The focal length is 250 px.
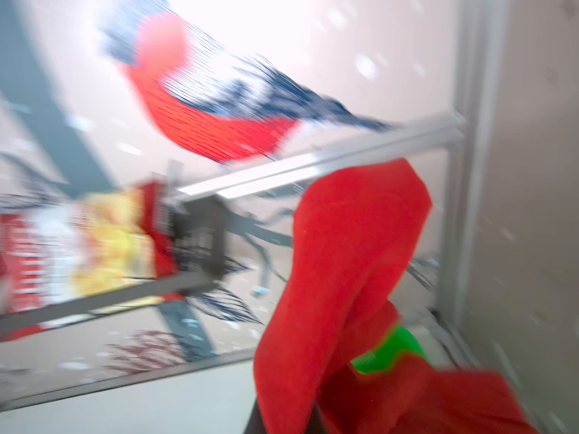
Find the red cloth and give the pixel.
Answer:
(346, 265)

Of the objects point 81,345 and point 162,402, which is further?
point 81,345

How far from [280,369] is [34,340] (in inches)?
33.07

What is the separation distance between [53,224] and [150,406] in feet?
1.482

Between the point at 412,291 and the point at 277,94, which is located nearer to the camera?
the point at 277,94

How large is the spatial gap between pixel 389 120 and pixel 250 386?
57.2cm

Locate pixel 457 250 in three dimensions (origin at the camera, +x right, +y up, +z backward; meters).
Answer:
(0.326, -0.061, -0.492)

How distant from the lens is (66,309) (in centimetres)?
33.4

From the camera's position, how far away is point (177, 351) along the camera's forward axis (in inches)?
25.23

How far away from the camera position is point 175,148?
40.9 centimetres

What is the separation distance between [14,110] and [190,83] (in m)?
0.274

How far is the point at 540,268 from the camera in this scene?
0.330 metres

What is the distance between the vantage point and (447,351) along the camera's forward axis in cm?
54.6

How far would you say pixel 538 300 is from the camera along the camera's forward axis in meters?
0.342

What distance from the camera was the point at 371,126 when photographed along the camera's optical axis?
15.81 inches

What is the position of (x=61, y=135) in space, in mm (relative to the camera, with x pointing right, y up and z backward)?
(-366, 124, -389)

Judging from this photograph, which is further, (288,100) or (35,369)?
(35,369)

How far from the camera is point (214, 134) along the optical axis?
401mm
